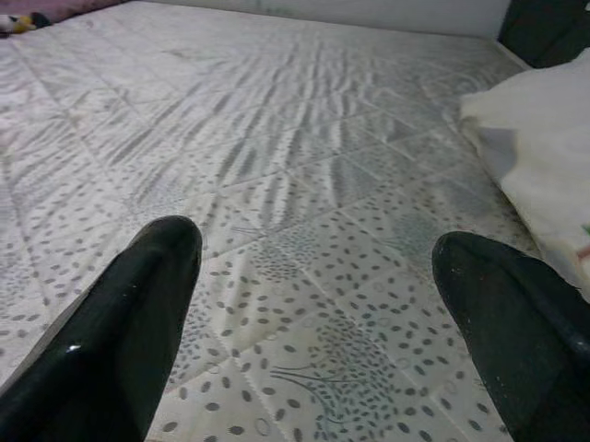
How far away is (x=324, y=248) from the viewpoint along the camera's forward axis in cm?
38.4

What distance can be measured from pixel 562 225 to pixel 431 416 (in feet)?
0.71

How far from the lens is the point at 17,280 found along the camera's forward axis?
323mm

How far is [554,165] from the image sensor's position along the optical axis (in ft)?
1.23

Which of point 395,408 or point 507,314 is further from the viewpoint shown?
point 395,408

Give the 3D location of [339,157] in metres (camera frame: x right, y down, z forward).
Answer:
(0.060, -0.092, 0.544)

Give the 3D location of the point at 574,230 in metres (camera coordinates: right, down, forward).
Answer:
(0.244, 0.008, 0.333)

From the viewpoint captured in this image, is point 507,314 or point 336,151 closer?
point 507,314

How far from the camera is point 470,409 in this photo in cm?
26.7

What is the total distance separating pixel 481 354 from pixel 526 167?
0.40 m

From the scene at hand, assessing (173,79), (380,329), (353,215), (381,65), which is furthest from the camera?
(381,65)

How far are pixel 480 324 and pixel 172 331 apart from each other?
0.07m

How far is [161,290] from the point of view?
7.5cm

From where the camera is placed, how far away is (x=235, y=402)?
0.26m

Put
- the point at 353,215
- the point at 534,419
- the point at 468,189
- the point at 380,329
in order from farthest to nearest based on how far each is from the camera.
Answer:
the point at 468,189
the point at 353,215
the point at 380,329
the point at 534,419

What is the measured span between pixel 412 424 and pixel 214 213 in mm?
274

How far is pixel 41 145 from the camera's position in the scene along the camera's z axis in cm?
50.6

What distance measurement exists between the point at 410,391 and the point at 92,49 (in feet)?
3.13

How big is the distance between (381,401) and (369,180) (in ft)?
0.99

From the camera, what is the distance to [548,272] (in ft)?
0.24

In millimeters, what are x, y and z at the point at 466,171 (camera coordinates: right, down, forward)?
(245, -72, 550)

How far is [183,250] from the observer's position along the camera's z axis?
90 mm
